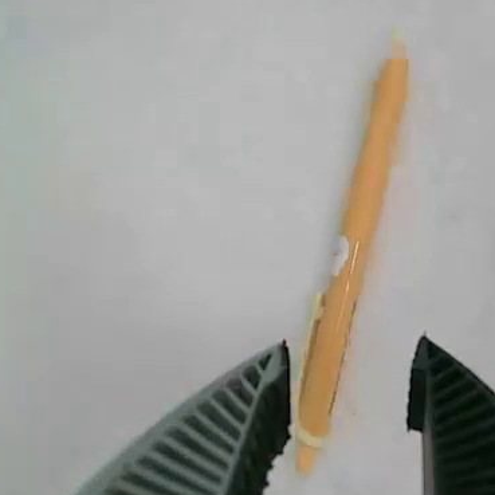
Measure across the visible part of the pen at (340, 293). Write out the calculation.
Actual span ≈ 15.0 cm
Opposite edges: (298, 467), (401, 41)
Apparent span = sqrt((401 - 298)^2 + (467 - 41)^2) = 438 px
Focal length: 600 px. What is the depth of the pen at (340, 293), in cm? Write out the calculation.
Distance from the camera = focal length * actual span / apparent span = 600 * 15.0 / 438 = 20.5 cm
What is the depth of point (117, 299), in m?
0.23
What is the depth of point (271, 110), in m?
0.22
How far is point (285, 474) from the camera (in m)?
0.20
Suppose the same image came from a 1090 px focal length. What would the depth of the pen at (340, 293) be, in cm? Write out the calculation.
Distance from the camera = focal length * actual span / apparent span = 1090 * 15.0 / 438 = 37.3 cm
